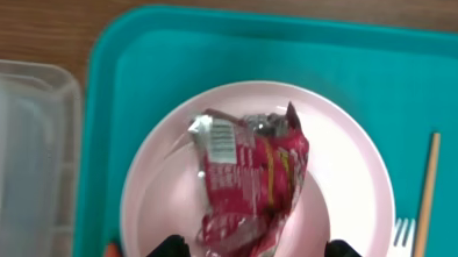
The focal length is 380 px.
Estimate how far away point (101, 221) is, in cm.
27.2
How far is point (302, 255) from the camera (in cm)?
26.5
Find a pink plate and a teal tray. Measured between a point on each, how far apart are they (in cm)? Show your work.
Pink plate: pixel (345, 205), depth: about 26.4 cm
Teal tray: pixel (417, 83), depth: about 27.8 cm
Difference in the image plane: about 10.4 cm
Depth difference = 27.8 - 26.4 = 1.4 cm
Straight-line distance = sqrt(difference in the image plane^2 + depth difference^2) = sqrt(10.4^2 + 1.4^2) = 10.5 cm
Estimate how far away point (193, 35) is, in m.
0.275
